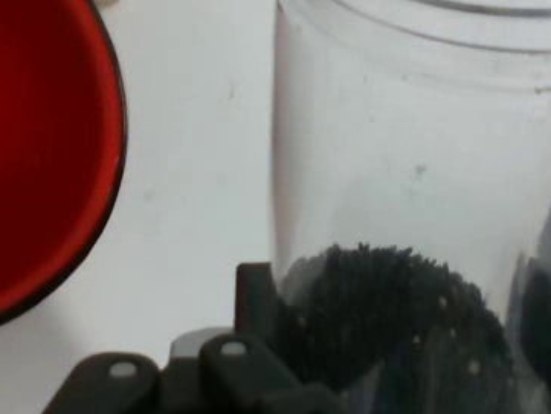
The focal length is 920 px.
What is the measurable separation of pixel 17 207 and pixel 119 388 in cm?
20.2

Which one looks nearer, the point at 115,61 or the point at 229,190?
the point at 115,61

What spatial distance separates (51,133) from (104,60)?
0.110 feet

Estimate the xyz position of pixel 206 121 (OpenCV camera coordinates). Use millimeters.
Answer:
(-31, -39, 421)

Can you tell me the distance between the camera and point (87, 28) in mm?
313

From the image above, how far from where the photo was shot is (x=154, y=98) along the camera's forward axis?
406 millimetres

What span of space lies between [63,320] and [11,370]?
0.028 metres

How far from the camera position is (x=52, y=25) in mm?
318

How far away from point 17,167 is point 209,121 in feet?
0.376

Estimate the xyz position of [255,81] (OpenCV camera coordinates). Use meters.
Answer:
(-0.010, -0.061, 0.448)

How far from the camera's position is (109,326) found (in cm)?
36.2

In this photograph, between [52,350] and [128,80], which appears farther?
[128,80]

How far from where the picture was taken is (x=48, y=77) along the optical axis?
12.76 inches

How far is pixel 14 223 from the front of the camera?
317mm

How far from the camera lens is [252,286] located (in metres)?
0.175

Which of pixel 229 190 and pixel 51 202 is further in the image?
pixel 229 190

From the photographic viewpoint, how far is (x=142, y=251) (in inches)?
15.00
